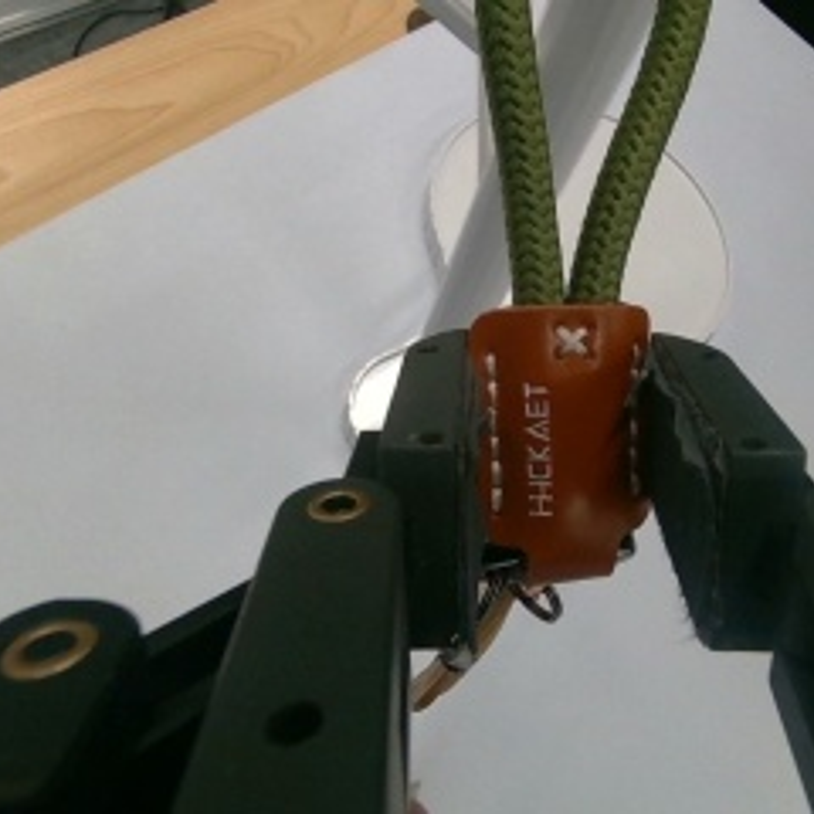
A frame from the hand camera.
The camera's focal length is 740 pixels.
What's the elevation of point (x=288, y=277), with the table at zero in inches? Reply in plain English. Its height is 0.0 inches.
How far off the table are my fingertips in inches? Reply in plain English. The tips are 8.1 inches up.
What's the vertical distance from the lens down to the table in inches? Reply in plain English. The camera is at 11.6 inches.
